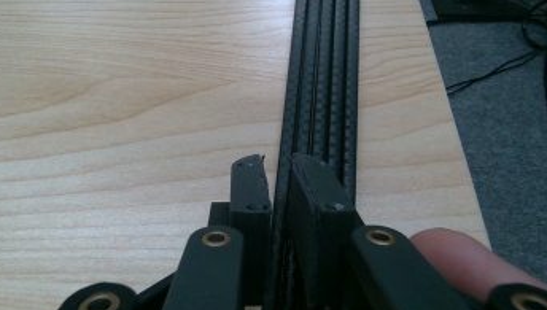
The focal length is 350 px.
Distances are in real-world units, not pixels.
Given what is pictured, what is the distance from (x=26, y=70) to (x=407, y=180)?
0.168 m

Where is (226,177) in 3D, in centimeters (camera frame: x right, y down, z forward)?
(-1.7, 0.8, 12.5)

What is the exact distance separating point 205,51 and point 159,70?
23 mm

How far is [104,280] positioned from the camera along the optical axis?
0.104 m

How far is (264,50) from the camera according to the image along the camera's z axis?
16.0 cm

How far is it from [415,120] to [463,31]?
3.940 ft

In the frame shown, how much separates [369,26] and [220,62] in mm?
75

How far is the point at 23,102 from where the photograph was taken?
0.454ft

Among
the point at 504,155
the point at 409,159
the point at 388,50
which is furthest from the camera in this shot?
the point at 504,155

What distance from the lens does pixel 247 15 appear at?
0.565 feet

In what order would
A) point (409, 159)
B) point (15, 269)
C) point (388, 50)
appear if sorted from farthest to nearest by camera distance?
1. point (388, 50)
2. point (409, 159)
3. point (15, 269)

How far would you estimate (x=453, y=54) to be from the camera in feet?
3.569

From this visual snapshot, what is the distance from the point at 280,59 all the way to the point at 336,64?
0.98 inches

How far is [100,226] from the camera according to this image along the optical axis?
113 millimetres

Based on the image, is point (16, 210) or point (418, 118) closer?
point (16, 210)

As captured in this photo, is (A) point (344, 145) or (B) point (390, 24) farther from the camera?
(B) point (390, 24)

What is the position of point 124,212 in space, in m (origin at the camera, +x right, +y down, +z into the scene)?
(-0.052, 0.020, 0.116)

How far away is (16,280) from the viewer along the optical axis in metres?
0.102

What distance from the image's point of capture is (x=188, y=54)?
0.156m

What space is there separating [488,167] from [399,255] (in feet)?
3.178

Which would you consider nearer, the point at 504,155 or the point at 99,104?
the point at 99,104

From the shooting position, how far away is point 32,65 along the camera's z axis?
0.490ft

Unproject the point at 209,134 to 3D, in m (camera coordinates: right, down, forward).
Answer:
(-0.025, -0.008, 0.135)
